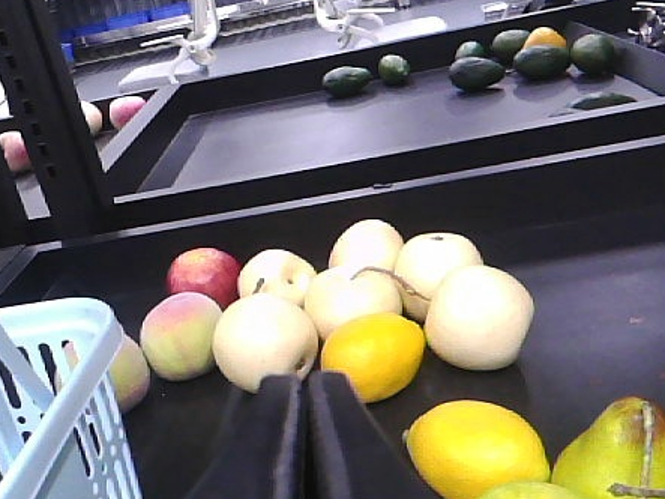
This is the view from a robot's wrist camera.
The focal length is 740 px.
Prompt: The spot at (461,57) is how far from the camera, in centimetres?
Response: It's roughly 146.1 centimetres from the lens.

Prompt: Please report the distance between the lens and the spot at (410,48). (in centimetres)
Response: The spot at (410,48) sits about 155.1 centimetres away.

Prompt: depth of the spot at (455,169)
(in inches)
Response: Estimated at 35.4 inches.

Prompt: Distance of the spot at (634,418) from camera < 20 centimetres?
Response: no

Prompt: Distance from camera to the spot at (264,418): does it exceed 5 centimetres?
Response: yes

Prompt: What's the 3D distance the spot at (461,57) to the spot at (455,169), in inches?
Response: 25.0 inches or so.

